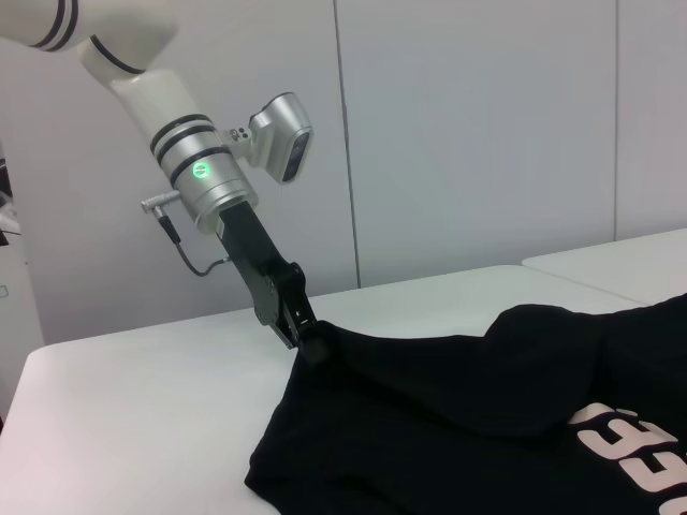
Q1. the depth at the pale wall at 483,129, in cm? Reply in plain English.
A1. Approximately 90.1 centimetres.

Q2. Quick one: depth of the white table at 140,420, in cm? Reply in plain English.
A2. Roughly 49.5 centimetres from the viewpoint.

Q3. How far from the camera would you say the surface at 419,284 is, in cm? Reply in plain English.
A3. About 81.2 centimetres from the camera.

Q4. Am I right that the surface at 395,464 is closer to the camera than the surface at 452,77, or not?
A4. Yes

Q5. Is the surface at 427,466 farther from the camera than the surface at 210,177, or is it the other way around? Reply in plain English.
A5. That would be the surface at 210,177.

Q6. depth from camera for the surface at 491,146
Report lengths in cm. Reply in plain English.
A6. Estimated at 90.9 centimetres.

